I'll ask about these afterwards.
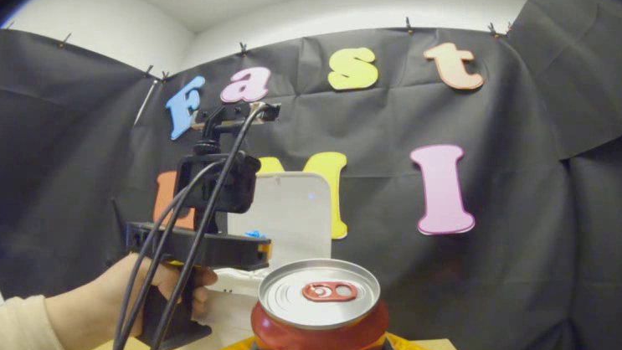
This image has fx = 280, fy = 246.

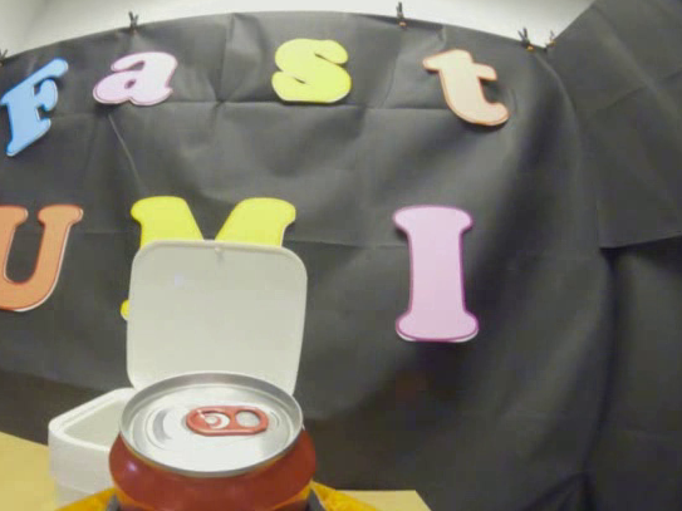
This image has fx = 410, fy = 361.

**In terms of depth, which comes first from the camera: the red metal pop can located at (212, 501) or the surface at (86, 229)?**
The red metal pop can located at (212, 501).

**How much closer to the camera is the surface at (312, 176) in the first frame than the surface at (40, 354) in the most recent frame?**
8.7 inches.

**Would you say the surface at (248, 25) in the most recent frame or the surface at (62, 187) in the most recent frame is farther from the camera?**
The surface at (248, 25) in the most recent frame.

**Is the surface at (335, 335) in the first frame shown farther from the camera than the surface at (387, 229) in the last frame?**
No.

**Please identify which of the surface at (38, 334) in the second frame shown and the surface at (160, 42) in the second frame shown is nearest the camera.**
The surface at (38, 334) in the second frame shown.

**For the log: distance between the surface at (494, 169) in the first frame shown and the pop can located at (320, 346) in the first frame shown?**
Roughly 31.5 inches.

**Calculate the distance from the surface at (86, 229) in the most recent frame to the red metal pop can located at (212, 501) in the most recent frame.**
Roughly 34.6 inches.

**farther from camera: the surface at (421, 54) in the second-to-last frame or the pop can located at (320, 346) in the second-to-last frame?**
The surface at (421, 54) in the second-to-last frame.

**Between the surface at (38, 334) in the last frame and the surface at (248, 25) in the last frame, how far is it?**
Roughly 42.5 inches.

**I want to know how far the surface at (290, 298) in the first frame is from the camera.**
Roughly 4.1 inches.

